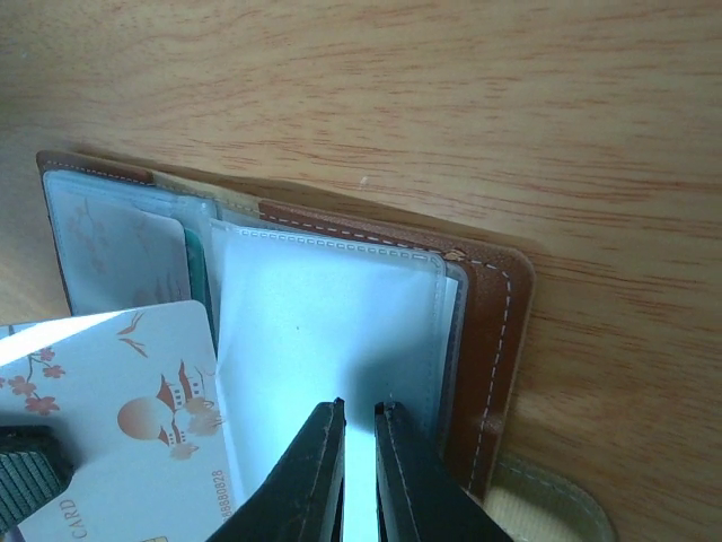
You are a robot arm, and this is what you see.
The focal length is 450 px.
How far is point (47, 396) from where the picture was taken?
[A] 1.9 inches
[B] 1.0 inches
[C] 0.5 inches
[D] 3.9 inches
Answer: D
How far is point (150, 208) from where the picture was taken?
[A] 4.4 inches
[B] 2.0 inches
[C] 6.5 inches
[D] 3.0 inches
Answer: A
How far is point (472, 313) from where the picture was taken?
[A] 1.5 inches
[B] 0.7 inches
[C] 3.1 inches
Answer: C
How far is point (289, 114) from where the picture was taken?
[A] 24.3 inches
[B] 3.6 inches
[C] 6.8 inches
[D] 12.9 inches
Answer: B
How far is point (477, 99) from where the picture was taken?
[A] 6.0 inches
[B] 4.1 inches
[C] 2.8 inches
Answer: C
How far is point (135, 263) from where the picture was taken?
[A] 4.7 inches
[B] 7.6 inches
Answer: A
